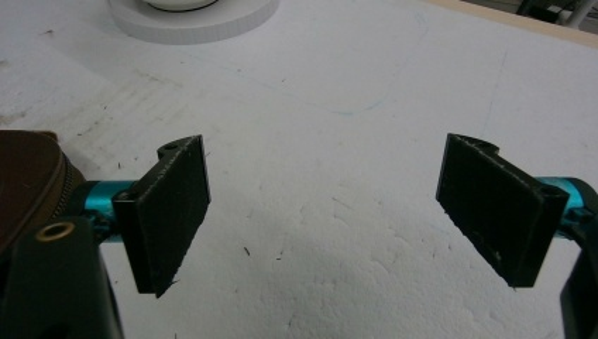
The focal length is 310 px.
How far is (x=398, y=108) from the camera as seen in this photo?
8.70 inches

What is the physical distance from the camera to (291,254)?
6.06 inches

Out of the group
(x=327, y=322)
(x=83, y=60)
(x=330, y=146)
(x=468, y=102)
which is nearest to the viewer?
(x=327, y=322)

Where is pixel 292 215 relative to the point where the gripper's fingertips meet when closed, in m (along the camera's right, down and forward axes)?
(-0.012, 0.016, 0.055)

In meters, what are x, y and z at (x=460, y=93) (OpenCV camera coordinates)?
(0.124, -0.058, 0.232)

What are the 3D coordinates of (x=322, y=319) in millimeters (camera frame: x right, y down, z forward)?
(11, 67, 136)

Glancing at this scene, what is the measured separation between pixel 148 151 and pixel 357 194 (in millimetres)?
132

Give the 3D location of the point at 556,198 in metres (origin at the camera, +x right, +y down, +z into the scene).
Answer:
(0.059, 0.006, 0.069)

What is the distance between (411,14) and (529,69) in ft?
0.394

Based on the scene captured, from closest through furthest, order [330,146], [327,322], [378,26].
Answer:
[327,322]
[330,146]
[378,26]

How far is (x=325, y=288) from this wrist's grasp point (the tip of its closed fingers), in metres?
0.057

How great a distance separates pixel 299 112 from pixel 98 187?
152mm

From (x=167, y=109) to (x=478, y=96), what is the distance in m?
0.230

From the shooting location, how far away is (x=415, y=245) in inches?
6.22

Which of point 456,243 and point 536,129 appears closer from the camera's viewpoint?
point 456,243

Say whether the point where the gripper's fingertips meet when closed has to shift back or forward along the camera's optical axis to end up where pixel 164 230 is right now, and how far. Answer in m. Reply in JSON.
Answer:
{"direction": "back", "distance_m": 0.033}

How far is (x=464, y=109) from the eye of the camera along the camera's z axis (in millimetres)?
221

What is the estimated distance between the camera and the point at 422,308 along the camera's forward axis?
0.457 ft

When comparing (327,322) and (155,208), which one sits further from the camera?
(327,322)

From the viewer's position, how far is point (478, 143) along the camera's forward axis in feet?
0.310

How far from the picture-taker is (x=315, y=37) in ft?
0.909

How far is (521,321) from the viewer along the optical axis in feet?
0.448

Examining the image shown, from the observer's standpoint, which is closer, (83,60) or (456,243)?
(456,243)

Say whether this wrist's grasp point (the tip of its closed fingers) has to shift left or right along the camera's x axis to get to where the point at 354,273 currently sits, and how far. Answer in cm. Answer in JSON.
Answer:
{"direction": "right", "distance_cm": 1.9}

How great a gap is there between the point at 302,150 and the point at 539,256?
13.8cm

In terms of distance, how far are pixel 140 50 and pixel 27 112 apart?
9.6cm

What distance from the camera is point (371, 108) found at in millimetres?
220
